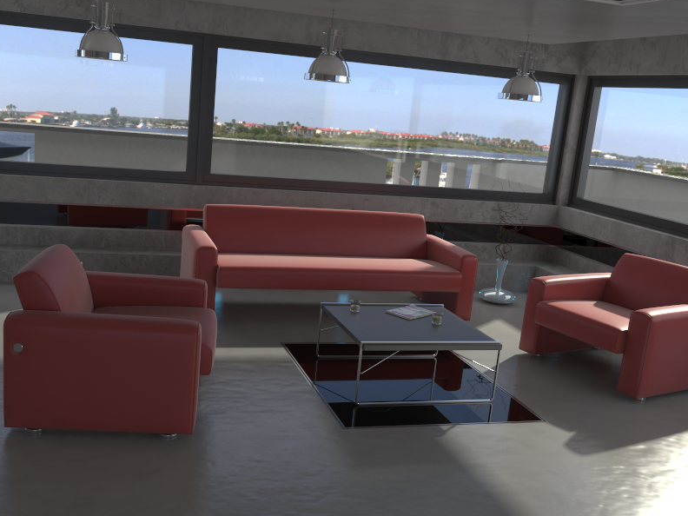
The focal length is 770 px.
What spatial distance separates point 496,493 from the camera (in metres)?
4.05

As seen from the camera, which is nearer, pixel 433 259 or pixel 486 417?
pixel 486 417

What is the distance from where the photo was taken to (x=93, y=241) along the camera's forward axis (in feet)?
24.9

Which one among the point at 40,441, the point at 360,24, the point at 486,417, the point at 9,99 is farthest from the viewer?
the point at 360,24

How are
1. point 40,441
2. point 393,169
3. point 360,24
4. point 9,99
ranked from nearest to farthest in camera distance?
1. point 40,441
2. point 9,99
3. point 360,24
4. point 393,169

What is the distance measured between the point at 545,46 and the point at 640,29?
293 cm

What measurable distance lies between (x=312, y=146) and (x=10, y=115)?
9.88 feet

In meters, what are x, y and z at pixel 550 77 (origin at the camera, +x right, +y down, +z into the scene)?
(2.33, -2.04, 8.87)

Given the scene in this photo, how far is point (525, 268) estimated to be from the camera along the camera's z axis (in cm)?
885

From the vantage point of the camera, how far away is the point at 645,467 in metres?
4.56

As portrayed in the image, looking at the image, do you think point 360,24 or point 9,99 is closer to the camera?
point 9,99

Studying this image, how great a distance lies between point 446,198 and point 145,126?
11.1ft

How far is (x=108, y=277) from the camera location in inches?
197

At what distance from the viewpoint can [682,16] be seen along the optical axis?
4982 millimetres

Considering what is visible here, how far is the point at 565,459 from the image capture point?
4561mm

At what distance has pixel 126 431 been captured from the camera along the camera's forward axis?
13.8 ft

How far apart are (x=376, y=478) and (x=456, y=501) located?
1.42 feet

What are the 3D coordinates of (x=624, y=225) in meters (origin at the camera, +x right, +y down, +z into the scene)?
(2.88, -0.33, 8.06)

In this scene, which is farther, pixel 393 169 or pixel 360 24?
pixel 393 169

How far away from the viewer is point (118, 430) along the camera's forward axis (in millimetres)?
4186

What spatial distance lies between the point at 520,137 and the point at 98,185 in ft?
15.5

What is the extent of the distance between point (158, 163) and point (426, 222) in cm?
301

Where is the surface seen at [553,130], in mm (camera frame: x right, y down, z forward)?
(2435, -1478, 9095)
